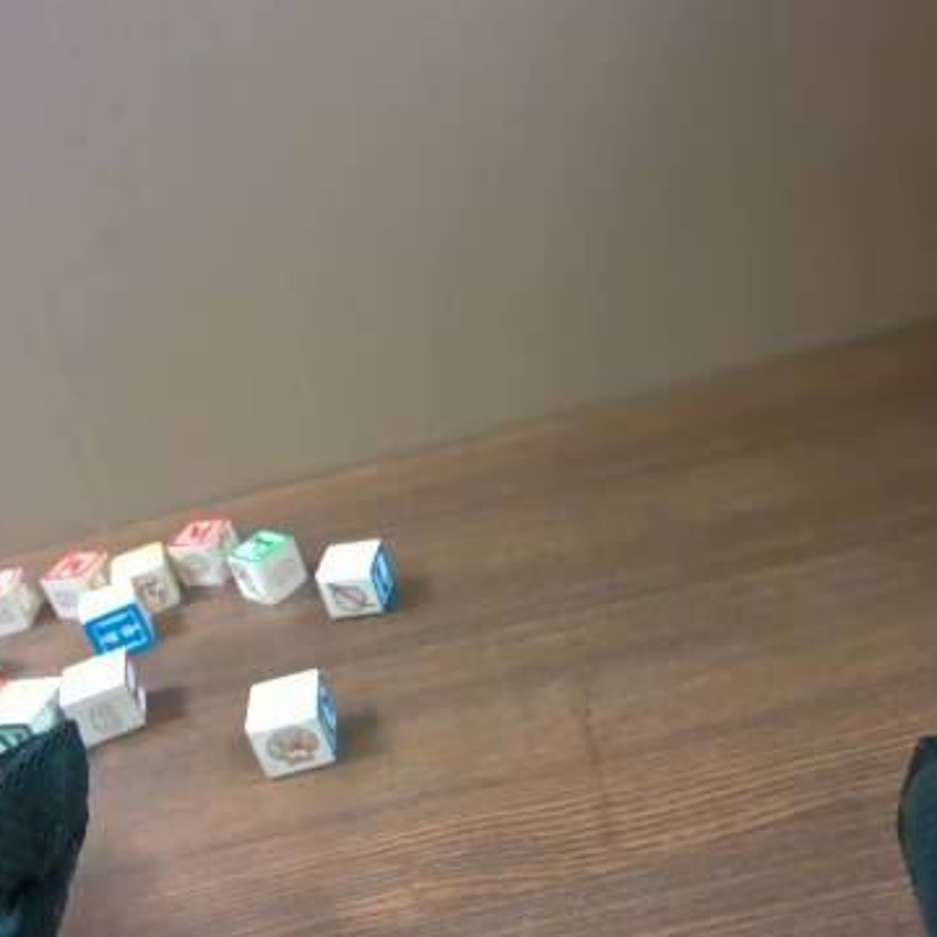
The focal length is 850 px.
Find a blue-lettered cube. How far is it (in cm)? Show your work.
Pixel: (355, 571)
Endpoints: (320, 584), (392, 574)
Size in the image = √((392 - 320)² + (584 - 574)²) = 73 px
Physical size ≈ 3.8 cm
Distance from the camera = focal length · physical size / size in the image = 850 · 3.8 / 73 = 44.2 cm
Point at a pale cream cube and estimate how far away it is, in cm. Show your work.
Pixel: (105, 701)
Endpoints: (88, 659), (117, 735)
Size in the image = √((117 - 88)² + (735 - 659)²) = 81 px
Physical size ≈ 3.9 cm
Distance from the camera = focal length · physical size / size in the image = 850 · 3.9 / 81 = 40.9 cm
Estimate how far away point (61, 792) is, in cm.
9.0
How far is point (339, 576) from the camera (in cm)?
44.4
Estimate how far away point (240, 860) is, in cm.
32.3
